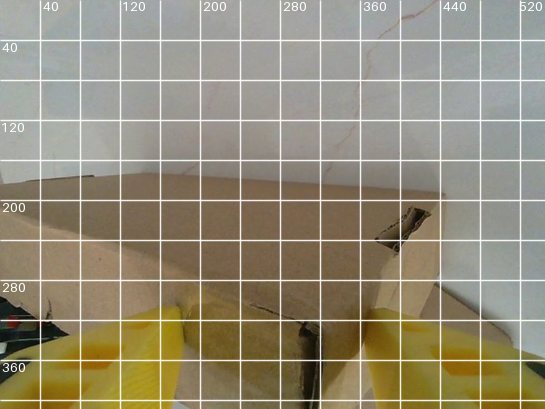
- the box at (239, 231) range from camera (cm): 12
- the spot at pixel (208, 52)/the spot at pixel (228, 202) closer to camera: spot at pixel (228, 202)
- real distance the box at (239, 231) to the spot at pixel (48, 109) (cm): 43
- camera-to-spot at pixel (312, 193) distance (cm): 20
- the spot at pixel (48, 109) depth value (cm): 43
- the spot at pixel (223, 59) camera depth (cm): 26
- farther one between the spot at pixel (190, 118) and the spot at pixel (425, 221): spot at pixel (190, 118)
